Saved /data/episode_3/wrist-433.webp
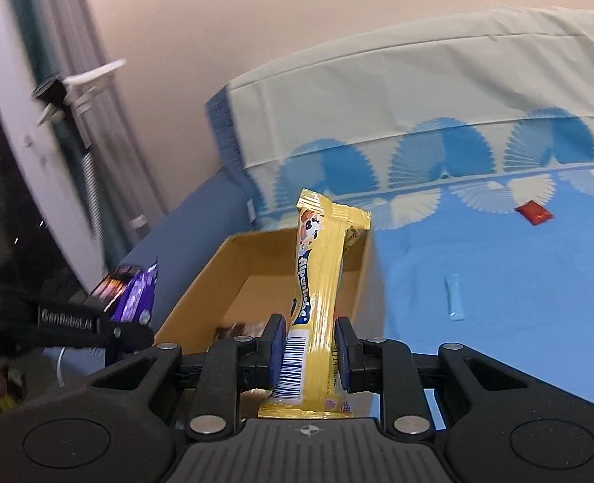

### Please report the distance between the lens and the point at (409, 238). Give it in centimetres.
68.4 cm.

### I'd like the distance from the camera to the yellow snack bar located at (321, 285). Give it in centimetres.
13.3 cm.

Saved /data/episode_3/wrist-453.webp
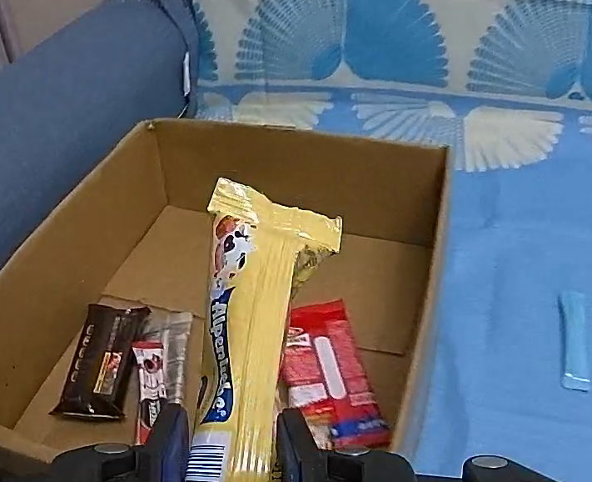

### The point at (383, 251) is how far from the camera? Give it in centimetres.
53.3 cm.

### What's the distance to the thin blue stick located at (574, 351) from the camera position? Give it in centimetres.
46.2 cm.

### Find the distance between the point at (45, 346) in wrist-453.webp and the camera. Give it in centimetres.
43.5 cm.

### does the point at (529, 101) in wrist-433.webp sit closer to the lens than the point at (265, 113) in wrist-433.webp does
Yes.

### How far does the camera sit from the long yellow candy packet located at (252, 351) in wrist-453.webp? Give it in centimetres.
13.2 cm.

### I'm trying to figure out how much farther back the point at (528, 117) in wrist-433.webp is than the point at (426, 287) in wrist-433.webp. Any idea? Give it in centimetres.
8.9 cm.

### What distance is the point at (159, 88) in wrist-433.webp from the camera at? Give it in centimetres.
102.5 cm.

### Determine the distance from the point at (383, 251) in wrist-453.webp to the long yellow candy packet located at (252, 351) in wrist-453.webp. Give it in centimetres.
41.0 cm.

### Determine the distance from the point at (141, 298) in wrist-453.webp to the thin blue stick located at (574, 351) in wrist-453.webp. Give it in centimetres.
35.7 cm.

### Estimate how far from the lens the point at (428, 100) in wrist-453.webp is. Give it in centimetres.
75.5 cm.

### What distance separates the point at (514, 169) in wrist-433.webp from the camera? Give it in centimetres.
70.2 cm.

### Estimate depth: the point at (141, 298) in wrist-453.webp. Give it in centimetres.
50.2 cm.

